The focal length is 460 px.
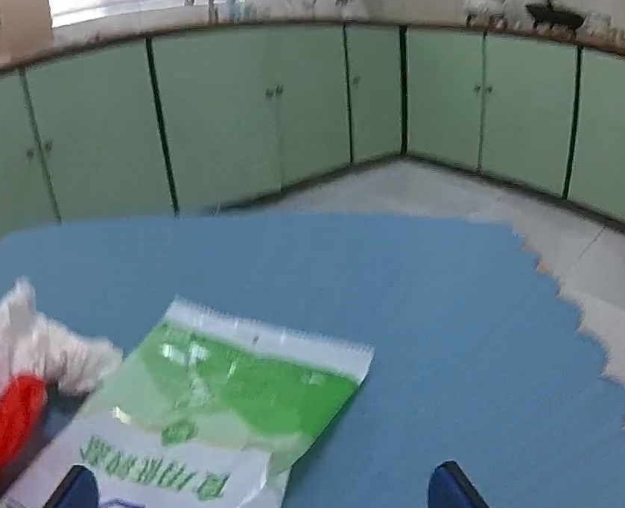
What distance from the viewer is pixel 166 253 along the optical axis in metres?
0.37

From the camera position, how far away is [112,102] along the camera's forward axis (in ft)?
4.53

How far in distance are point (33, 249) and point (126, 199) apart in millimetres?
1179

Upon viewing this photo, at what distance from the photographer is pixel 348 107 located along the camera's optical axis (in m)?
2.12

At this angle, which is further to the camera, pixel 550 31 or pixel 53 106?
pixel 550 31

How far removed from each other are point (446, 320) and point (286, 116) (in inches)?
68.46

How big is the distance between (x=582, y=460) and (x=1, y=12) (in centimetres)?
182.2

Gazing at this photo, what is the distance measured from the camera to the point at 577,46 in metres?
1.57

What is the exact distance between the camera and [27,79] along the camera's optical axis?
3.788 feet

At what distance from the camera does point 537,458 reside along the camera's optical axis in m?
0.17

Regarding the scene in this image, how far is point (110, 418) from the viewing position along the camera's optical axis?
0.604 ft

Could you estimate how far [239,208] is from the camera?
190.8cm

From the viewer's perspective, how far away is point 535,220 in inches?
70.34

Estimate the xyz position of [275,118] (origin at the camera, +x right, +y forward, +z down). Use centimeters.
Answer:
(-13.9, 184.0, -56.8)

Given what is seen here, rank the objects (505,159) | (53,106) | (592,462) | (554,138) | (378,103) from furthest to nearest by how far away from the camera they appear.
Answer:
(378,103)
(505,159)
(554,138)
(53,106)
(592,462)

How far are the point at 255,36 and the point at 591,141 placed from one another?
1445 mm

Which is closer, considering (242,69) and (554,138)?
(242,69)

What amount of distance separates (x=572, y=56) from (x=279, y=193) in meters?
1.48

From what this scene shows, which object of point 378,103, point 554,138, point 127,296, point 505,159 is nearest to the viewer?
point 127,296

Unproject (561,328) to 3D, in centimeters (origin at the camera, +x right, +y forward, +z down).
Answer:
(15.1, 24.5, 3.8)

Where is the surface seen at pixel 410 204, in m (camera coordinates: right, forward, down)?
(0.416, 1.929, -0.219)

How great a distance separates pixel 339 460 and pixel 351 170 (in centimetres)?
228.0

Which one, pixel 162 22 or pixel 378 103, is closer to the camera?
pixel 162 22
